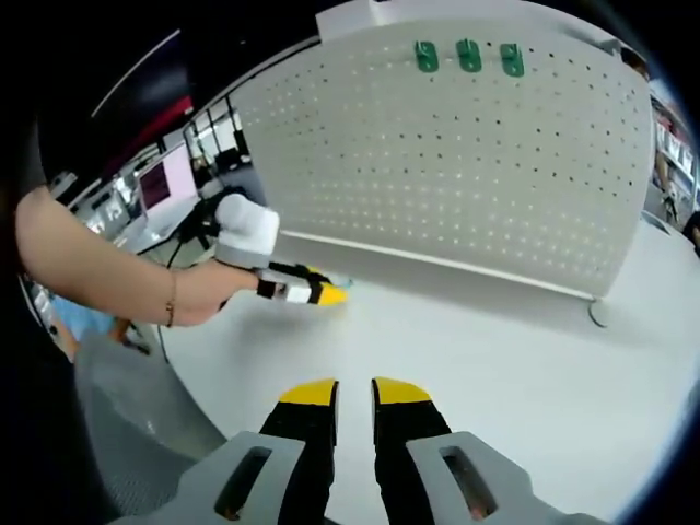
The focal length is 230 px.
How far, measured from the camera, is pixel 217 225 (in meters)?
0.23

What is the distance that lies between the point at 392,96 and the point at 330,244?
1.011 feet

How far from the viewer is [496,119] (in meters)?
0.19

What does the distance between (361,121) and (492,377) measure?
367 mm

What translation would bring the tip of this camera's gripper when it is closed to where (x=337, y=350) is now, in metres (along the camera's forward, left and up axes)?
(0.148, 0.032, -0.043)

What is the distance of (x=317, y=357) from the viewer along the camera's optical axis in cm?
27.3

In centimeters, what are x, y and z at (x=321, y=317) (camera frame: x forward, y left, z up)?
(32.3, 4.7, -6.6)

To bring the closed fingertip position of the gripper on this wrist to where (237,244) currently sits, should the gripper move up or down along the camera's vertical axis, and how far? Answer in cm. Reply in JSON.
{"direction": "up", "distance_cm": 8.3}

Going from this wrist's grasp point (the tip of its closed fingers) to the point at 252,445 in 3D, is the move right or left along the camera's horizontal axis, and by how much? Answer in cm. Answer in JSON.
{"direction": "left", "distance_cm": 4.0}

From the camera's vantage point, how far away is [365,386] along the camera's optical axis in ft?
0.76

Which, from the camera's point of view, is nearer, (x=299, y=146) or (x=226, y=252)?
(x=226, y=252)

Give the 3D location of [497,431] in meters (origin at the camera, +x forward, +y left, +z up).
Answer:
(0.156, -0.142, -0.159)

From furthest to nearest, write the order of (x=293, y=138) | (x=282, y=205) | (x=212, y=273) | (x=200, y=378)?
(x=282, y=205) → (x=293, y=138) → (x=200, y=378) → (x=212, y=273)

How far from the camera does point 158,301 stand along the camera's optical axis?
16.4 cm

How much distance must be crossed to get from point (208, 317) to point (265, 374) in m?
0.10

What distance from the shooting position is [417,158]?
0.28 m

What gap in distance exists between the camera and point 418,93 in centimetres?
21.6

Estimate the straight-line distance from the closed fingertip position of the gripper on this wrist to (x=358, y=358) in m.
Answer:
0.14

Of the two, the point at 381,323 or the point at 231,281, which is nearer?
the point at 231,281

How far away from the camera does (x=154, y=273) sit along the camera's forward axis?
0.16 meters

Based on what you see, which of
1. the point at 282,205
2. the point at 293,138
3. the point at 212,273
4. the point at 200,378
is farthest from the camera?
the point at 282,205

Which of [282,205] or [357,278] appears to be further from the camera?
[282,205]

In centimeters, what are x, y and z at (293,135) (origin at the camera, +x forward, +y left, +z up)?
(34.8, 10.6, 23.9)

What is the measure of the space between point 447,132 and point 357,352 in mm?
295

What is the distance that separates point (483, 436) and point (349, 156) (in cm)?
40.4

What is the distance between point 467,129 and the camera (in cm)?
21.7

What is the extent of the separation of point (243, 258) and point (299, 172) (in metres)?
0.24
